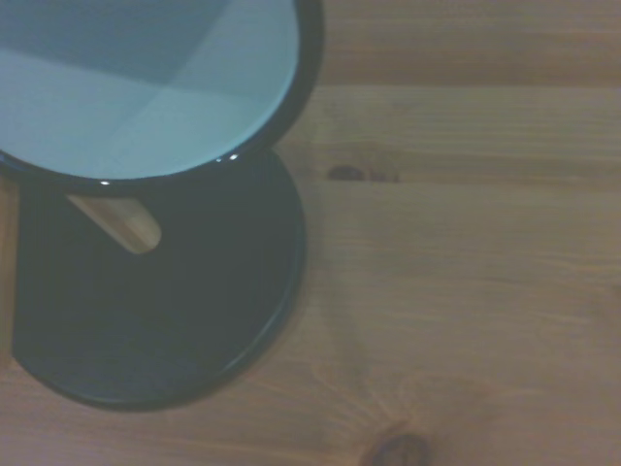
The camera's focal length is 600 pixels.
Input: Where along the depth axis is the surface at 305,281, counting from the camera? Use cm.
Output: Approx. 28.9cm.
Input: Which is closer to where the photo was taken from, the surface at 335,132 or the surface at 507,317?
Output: The surface at 507,317.
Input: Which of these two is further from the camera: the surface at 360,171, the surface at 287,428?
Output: The surface at 360,171.
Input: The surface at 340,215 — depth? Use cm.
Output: Approx. 30.1cm.
